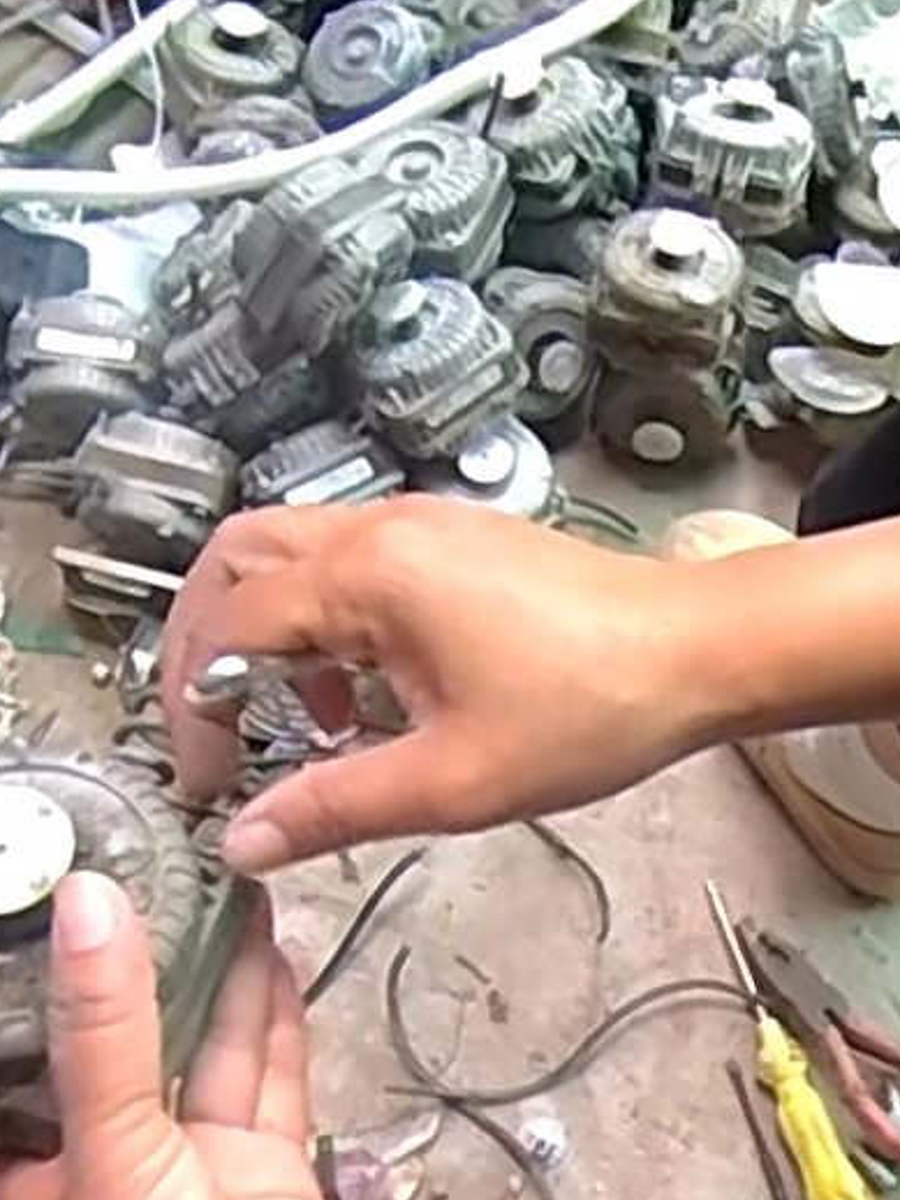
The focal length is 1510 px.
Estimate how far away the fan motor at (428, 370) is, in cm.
83.8
